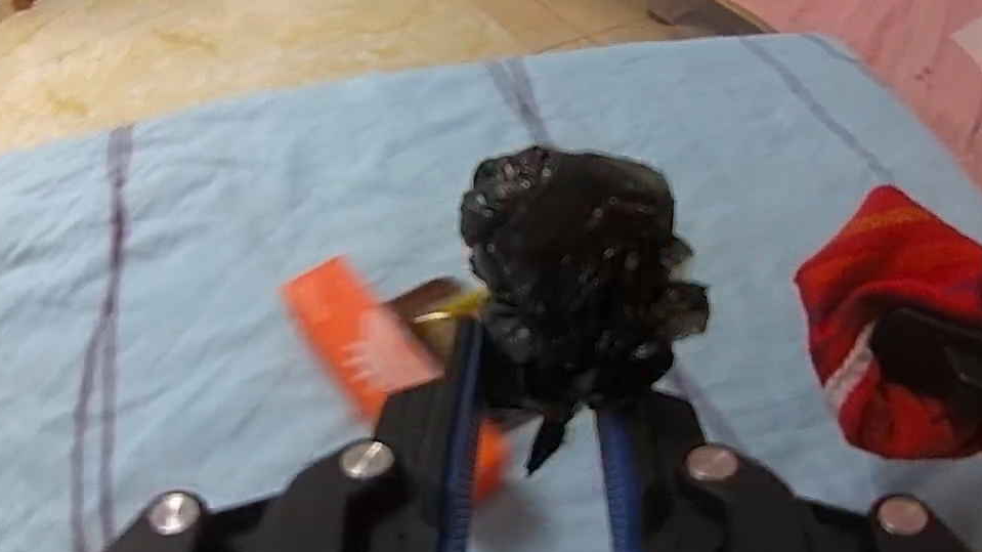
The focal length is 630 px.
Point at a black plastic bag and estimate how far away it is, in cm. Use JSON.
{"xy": [574, 245], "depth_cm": 9.8}
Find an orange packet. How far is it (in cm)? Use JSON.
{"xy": [358, 337], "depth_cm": 18.8}
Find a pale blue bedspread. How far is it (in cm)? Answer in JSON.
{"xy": [85, 346], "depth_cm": 19.2}
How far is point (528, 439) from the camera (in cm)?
19.3
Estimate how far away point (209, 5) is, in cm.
180.5
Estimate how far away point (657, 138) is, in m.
0.306
